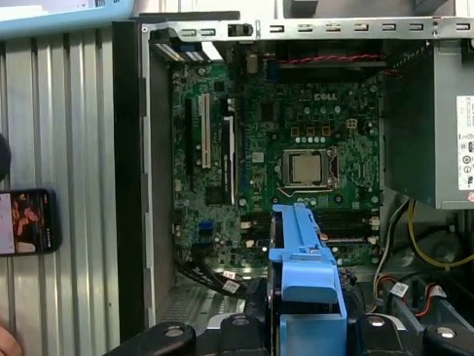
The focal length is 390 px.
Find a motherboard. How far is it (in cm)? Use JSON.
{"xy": [263, 140], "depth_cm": 45.6}
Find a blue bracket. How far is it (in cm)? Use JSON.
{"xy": [310, 279], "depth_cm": 12.3}
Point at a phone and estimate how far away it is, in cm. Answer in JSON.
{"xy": [10, 221], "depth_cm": 45.8}
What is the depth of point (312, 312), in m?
0.123
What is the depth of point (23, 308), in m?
0.472
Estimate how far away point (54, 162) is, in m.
0.471
